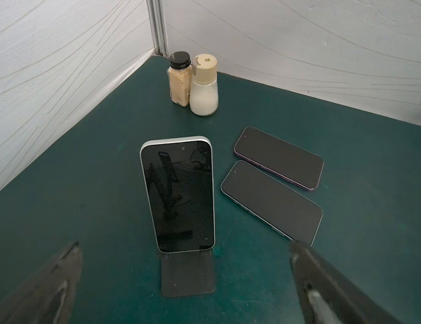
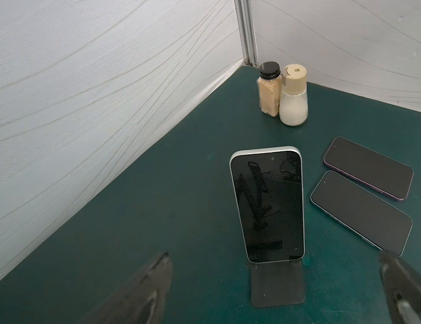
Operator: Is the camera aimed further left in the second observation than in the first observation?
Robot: yes
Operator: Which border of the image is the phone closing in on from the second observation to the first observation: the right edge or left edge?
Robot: left edge
